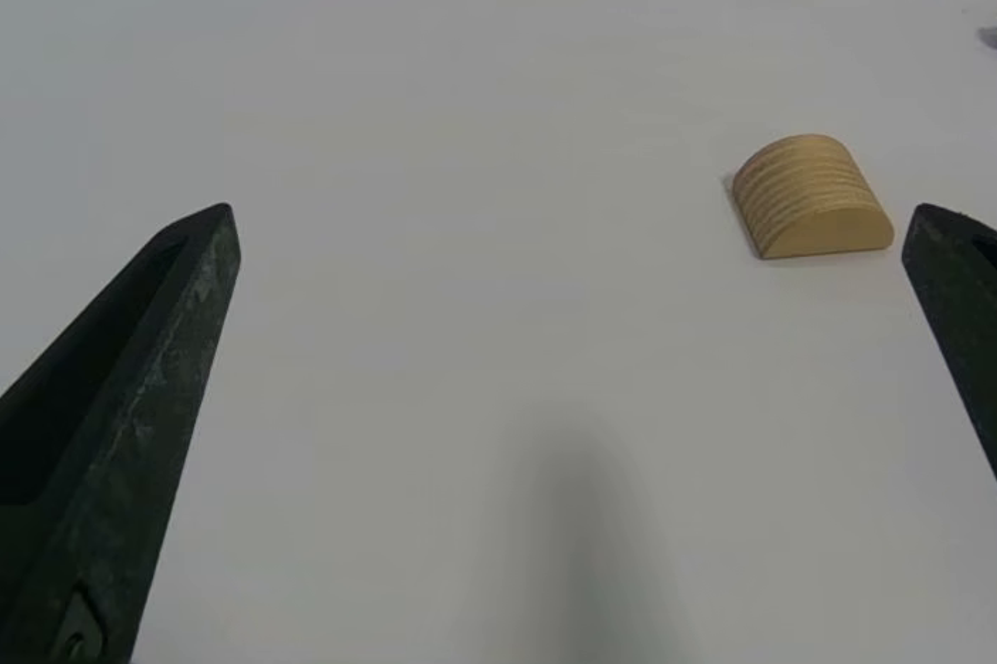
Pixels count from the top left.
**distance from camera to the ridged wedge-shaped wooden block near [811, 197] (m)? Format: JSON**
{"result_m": 0.235}

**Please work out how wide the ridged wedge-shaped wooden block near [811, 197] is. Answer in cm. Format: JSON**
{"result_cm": 3.7}

